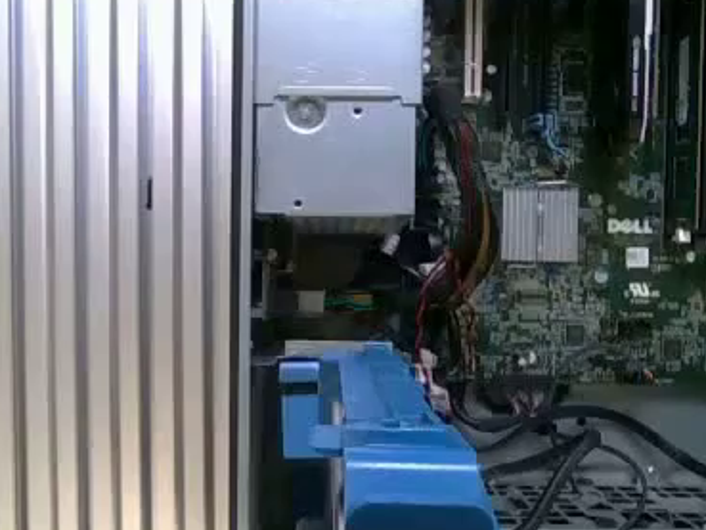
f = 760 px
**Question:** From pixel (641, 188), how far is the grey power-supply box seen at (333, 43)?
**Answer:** 9.3 in

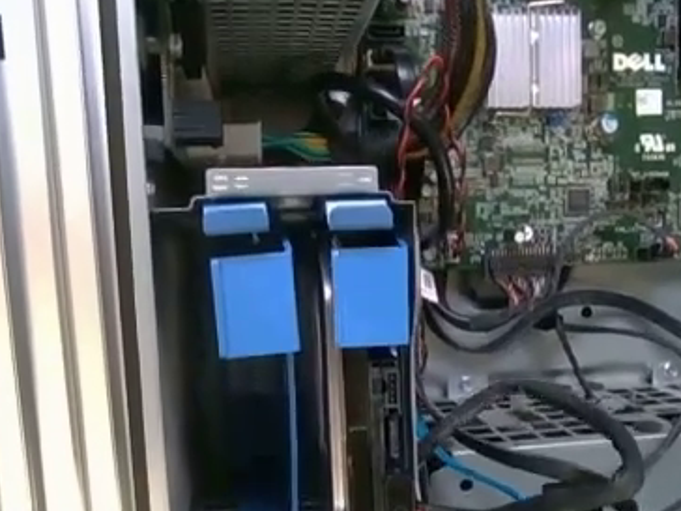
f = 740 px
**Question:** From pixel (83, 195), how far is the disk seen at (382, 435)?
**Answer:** 7.8 in

